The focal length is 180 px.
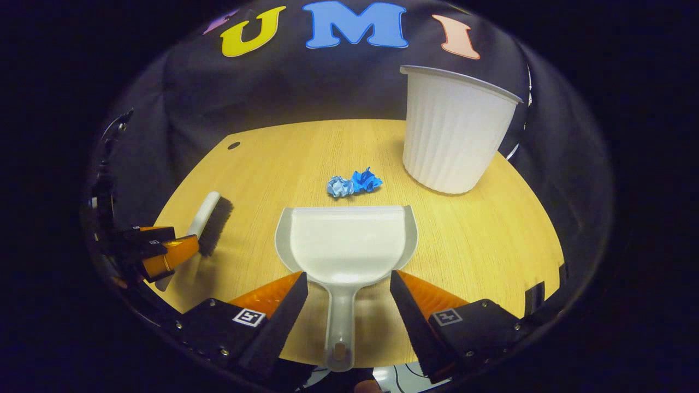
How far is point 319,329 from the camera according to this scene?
0.165 m

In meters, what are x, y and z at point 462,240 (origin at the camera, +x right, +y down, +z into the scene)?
(0.184, 0.075, 0.238)

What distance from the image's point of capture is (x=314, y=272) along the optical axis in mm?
214

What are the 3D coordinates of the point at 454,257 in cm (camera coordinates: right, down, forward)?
(15.8, 9.9, 22.0)

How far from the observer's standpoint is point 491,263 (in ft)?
0.659

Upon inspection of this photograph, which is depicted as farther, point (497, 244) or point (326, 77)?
point (326, 77)

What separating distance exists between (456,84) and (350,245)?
289 millimetres

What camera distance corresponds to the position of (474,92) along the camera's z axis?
13.3cm

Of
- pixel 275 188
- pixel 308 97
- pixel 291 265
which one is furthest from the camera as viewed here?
pixel 308 97

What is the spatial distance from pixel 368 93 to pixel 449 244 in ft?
1.775

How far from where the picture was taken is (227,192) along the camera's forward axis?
13.02 inches

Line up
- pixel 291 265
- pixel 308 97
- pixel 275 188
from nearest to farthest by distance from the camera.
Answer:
pixel 291 265, pixel 275 188, pixel 308 97

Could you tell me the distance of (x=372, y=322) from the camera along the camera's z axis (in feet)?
0.543

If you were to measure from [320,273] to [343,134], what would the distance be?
427 millimetres

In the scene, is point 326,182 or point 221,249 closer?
point 221,249

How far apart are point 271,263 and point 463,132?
354 millimetres

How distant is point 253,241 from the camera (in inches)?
9.85

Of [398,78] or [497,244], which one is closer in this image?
[497,244]

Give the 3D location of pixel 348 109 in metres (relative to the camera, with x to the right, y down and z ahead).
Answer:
(-0.009, -0.357, 0.527)

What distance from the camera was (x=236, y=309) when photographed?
0.063m

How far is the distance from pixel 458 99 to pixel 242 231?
0.406 m

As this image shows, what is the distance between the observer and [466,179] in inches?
10.40

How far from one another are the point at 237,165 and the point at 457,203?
54.5 centimetres
